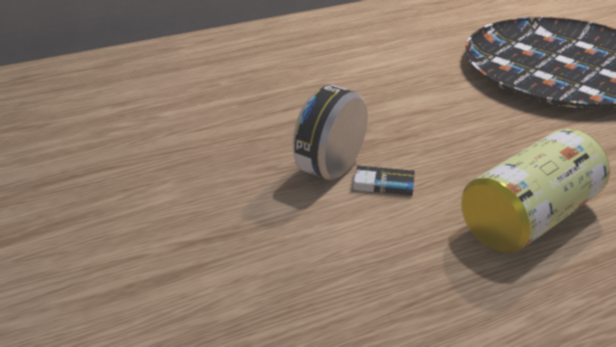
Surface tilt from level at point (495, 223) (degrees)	90 degrees
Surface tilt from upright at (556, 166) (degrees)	67 degrees
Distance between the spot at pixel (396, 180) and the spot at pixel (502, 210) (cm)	12.0 cm
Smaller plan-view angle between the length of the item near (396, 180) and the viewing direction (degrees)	79 degrees
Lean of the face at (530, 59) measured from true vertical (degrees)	90 degrees
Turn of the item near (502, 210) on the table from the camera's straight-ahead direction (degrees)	52 degrees
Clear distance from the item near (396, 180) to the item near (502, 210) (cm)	5.7 cm
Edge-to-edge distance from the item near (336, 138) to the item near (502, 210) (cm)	11.9 cm
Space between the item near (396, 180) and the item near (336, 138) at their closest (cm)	0.6 cm
